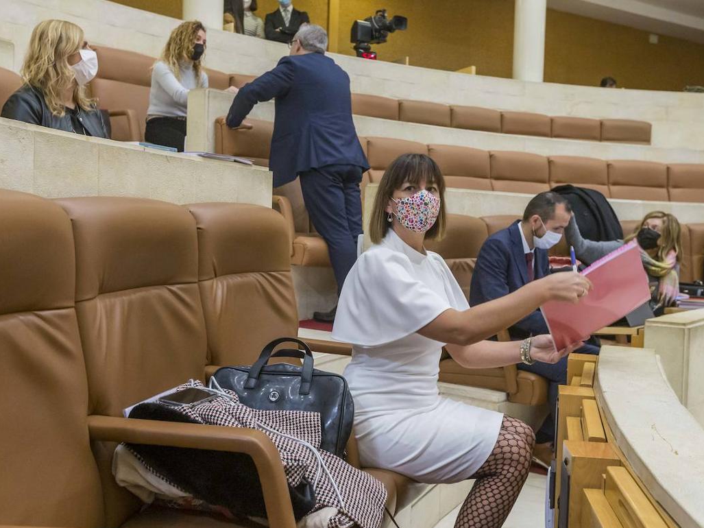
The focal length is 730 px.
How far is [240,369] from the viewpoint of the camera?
4.92 feet

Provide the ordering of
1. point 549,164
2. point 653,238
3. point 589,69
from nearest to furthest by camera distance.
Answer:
point 653,238 → point 549,164 → point 589,69

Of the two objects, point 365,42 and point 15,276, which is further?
point 365,42

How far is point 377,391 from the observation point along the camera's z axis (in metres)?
1.57

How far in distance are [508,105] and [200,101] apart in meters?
4.84

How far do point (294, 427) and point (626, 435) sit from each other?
1.86ft

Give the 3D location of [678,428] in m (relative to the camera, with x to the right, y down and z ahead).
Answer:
(0.52, 0.26, 1.16)

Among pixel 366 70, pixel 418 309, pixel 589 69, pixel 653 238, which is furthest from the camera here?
pixel 589 69

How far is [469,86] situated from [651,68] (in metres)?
6.01

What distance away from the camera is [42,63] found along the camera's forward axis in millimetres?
2098

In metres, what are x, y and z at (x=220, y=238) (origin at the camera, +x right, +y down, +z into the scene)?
(-0.31, -0.06, 1.73)

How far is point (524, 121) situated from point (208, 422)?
6077 mm

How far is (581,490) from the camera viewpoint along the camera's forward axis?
3.52 ft

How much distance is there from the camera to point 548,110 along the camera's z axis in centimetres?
762

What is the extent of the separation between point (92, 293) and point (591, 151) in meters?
5.61

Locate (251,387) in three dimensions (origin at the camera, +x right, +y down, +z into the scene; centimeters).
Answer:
(-20, 24, 145)

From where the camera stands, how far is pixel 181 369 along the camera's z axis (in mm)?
1529

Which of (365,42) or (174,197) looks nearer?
(174,197)

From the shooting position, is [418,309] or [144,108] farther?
[144,108]

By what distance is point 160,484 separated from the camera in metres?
1.19

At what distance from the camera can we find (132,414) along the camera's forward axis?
123 centimetres

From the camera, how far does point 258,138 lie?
3.43 meters

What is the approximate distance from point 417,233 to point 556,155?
458 cm
